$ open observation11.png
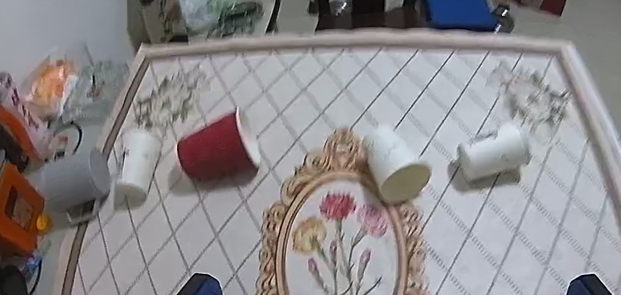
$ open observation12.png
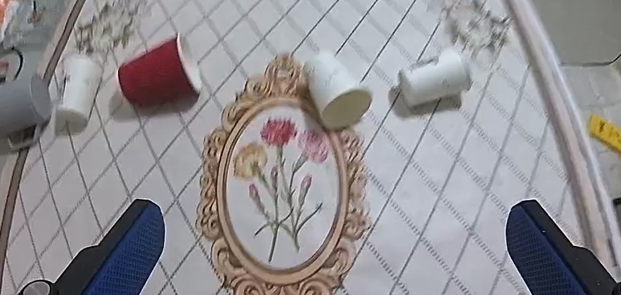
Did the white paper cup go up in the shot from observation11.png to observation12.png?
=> yes
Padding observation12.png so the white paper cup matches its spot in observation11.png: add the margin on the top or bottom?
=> top
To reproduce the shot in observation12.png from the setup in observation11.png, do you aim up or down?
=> down
